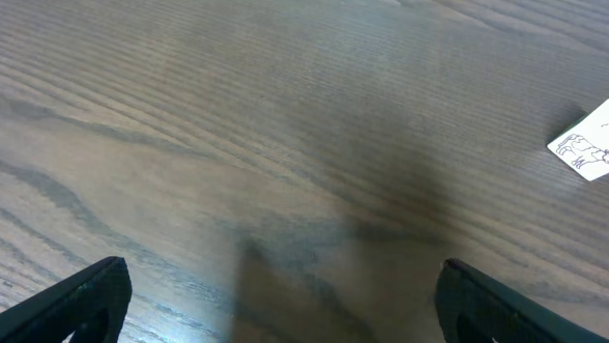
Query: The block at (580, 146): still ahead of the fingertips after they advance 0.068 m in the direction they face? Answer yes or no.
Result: yes
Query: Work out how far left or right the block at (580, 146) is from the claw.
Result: 176 mm to the right
